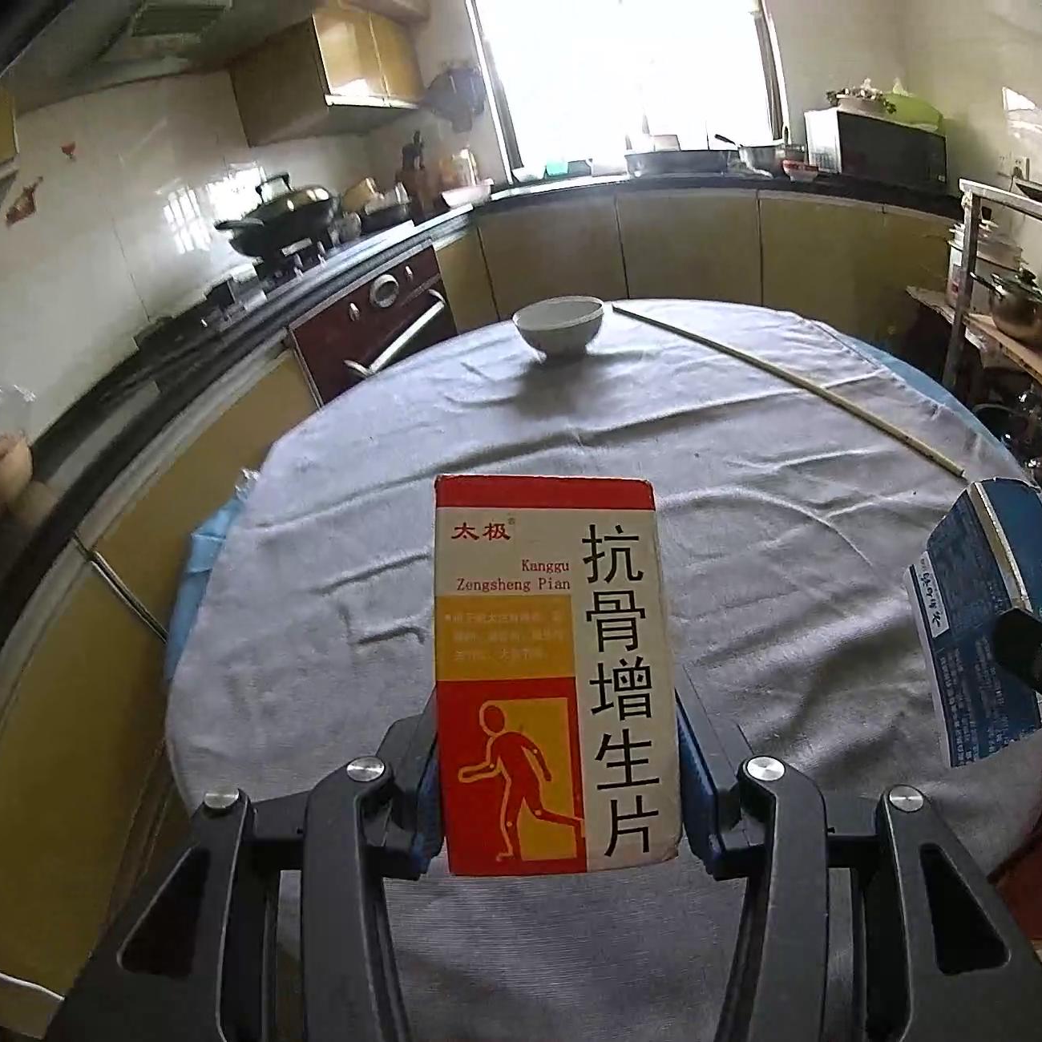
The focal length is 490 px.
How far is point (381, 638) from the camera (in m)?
0.324
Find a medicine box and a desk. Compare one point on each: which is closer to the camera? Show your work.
Medicine box: at (556, 674), depth ≈ 9.0 cm
Desk: at (761, 514), depth ≈ 34.5 cm
Compare the depths: 9.0 < 34.5
Closer: medicine box
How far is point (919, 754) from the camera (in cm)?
19.7
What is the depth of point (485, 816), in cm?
8.0
